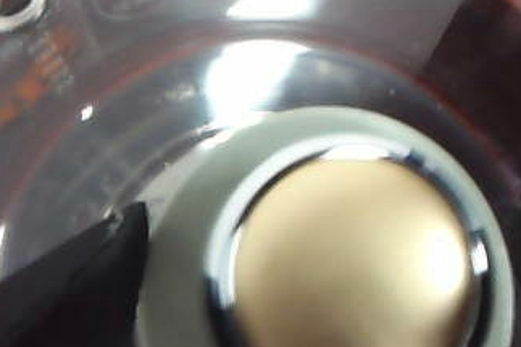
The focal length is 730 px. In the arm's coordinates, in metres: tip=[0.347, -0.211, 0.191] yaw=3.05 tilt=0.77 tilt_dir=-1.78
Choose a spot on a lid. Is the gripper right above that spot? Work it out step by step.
Lid: at (184, 18)
Spot straight below the gripper: (330, 223)
Error right in the image ≈ -0.037 m
Error up in the image ≈ 0.075 m
Image right, in the arm's axes = (cos(yaw), sin(yaw)) = (cos(3.05), sin(3.05)) = (-0.996, 0.091)
Image up, in the arm's axes = (-sin(yaw), cos(yaw)) = (-0.091, -0.996)
Move = error right * image right + error up * image up = -0.037 * (-0.996, 0.091) + 0.075 * (-0.091, -0.996) = (0.030, -0.078) m
Target = tip + move = (0.347, -0.211) + (0.030, -0.078) = (0.377, -0.289) m
Length of the move = sqrt(0.030^2 + (-0.078)^2) = 0.084 m
Lined up (within 0.02 m)? 0.084 >= 0.02, so no
